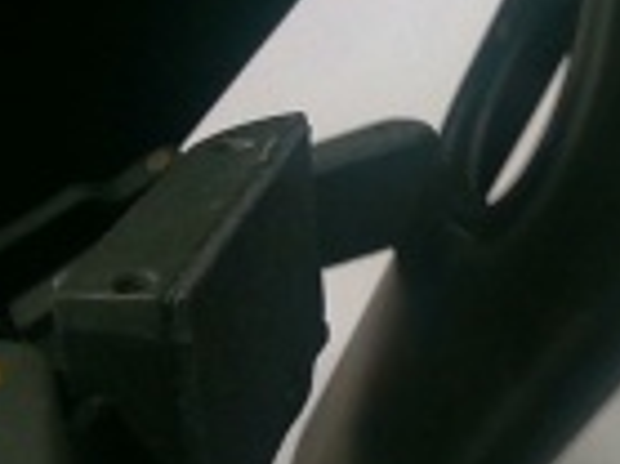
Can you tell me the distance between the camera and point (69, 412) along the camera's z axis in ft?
0.261

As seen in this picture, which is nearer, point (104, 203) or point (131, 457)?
point (131, 457)

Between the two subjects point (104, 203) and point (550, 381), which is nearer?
point (550, 381)

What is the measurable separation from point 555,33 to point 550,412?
59 millimetres

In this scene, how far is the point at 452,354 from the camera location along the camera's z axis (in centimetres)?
13.0

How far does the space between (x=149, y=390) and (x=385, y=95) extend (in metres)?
0.338

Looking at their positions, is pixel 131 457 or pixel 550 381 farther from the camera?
pixel 550 381

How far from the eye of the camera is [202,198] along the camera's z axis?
3.69 inches

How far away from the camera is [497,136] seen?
15.3 centimetres

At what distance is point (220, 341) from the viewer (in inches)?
3.30

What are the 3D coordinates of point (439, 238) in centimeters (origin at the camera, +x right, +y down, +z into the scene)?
(2.1, 0.1, 15.5)

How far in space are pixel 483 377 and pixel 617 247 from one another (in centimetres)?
2.8

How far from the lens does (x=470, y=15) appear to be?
394 mm

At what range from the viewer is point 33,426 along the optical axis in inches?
2.91

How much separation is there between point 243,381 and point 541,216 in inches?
1.70

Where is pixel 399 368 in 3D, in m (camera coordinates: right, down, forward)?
(0.014, 0.021, 0.153)

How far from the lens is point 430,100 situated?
0.382m

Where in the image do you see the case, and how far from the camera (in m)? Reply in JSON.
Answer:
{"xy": [608, 265], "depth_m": 0.097}
